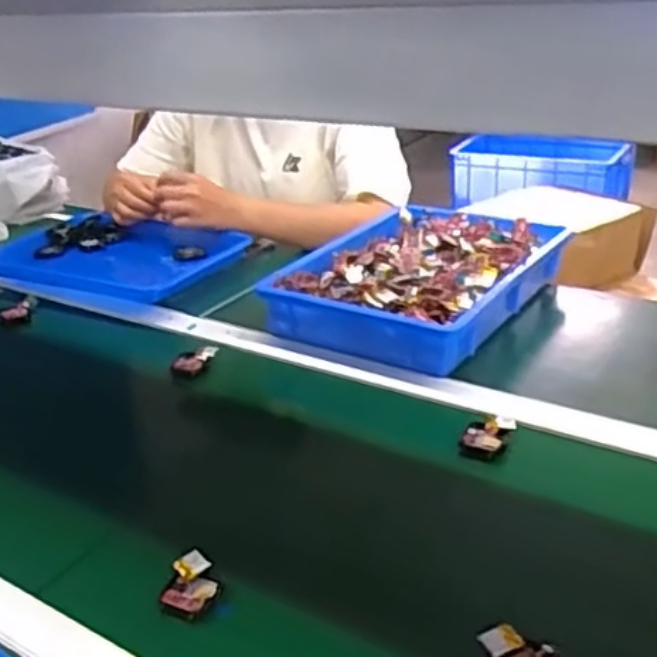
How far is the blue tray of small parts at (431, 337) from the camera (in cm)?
101.6
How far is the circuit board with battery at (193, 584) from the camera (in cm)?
60.3
